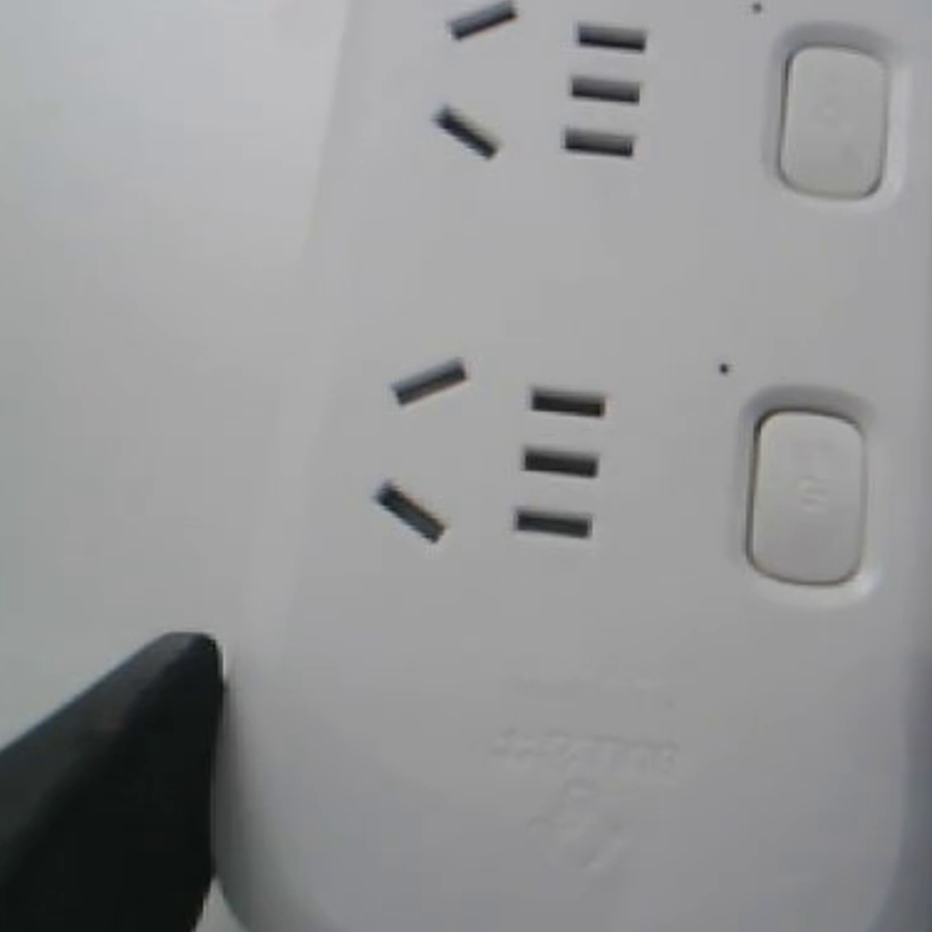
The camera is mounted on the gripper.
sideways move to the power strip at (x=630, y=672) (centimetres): right by 0.4
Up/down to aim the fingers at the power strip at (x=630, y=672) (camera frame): up
